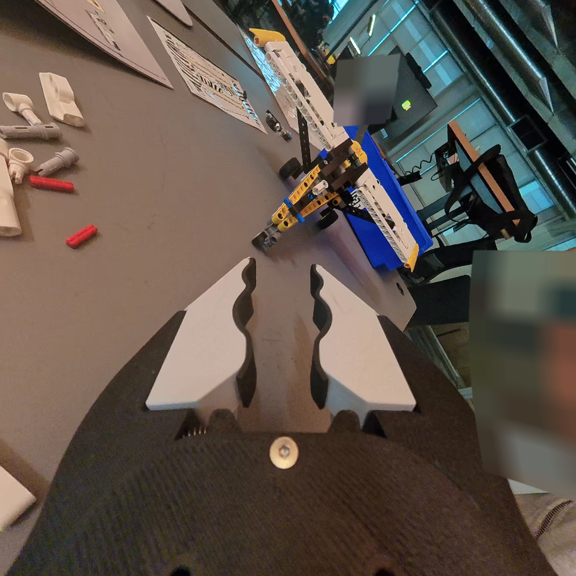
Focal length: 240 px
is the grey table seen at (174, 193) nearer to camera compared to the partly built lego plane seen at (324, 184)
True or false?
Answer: True.
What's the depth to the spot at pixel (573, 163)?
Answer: 384.2 cm.
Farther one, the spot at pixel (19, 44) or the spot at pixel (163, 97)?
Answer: The spot at pixel (163, 97).
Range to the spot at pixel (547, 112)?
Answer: 366.4 cm.
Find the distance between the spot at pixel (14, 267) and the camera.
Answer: 9.7 cm.
